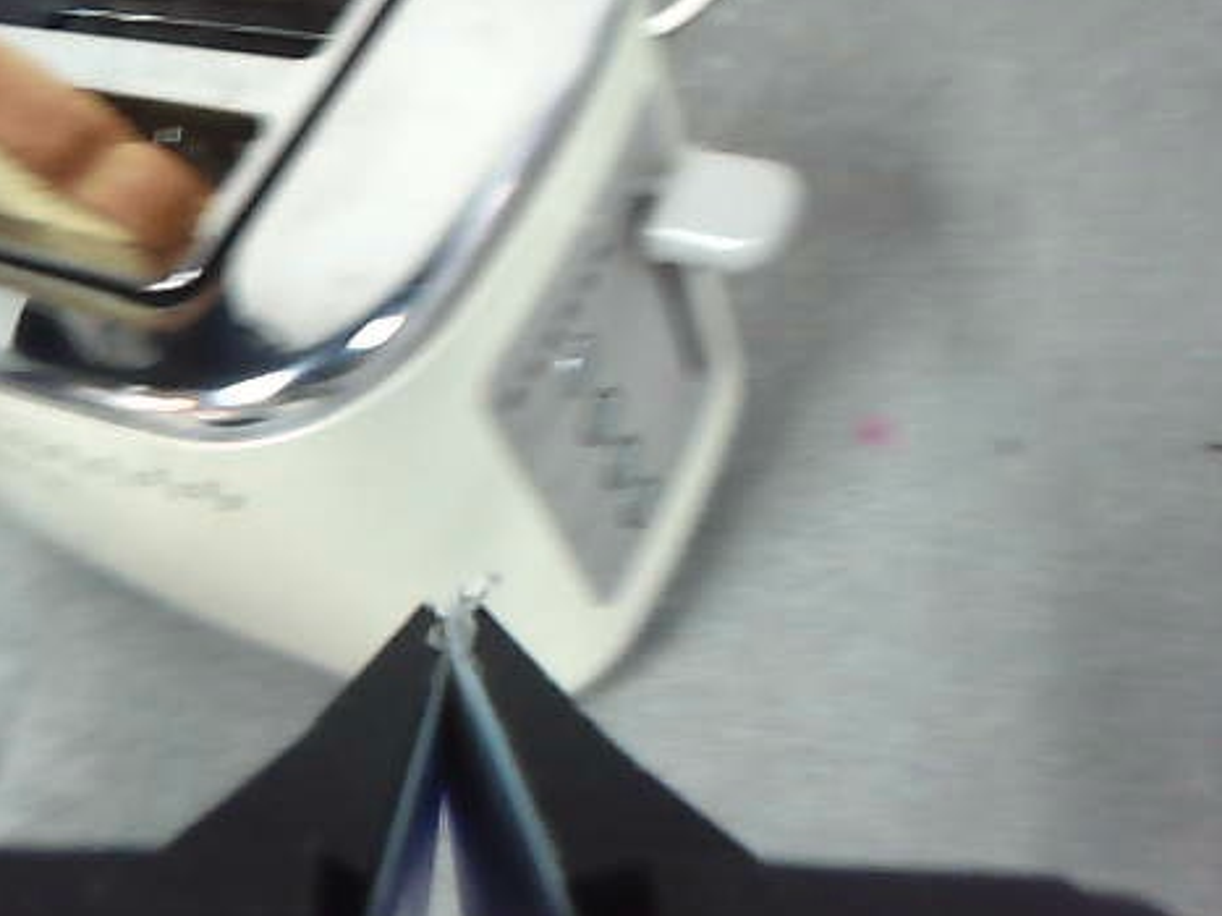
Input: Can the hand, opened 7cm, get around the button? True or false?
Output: True
